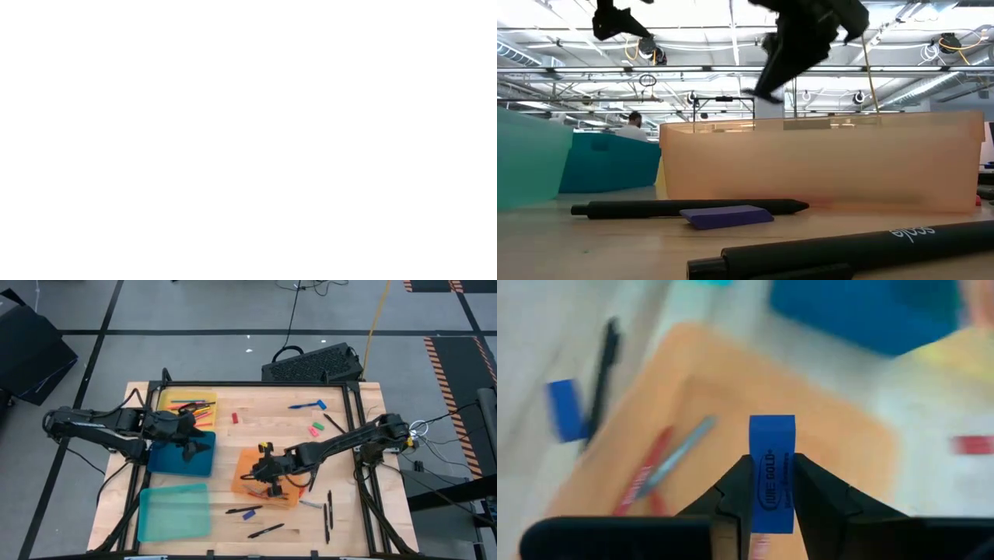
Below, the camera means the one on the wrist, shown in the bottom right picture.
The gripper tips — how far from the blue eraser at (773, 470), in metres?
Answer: 0.008 metres away.
